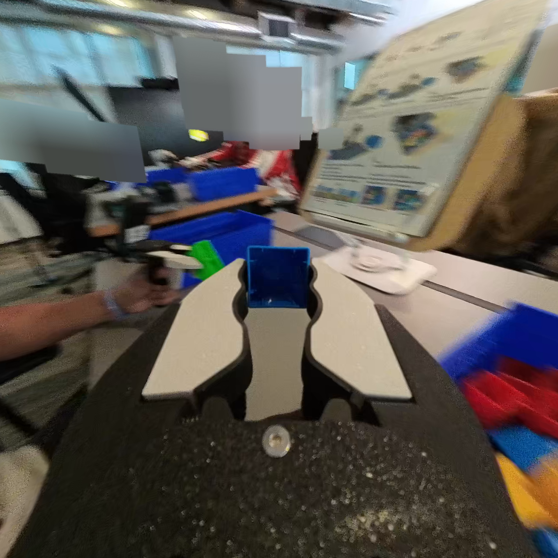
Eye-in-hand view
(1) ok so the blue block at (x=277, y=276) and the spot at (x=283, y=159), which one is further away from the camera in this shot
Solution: spot at (x=283, y=159)
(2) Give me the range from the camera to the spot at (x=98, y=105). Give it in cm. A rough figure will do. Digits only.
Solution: 364
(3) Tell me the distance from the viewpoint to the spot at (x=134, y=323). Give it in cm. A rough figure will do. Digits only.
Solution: 47
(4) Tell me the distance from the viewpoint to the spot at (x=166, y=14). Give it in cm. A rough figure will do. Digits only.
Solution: 337
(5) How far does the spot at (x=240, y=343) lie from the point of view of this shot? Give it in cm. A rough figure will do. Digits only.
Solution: 8
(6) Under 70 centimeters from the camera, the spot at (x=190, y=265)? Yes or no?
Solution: Yes.
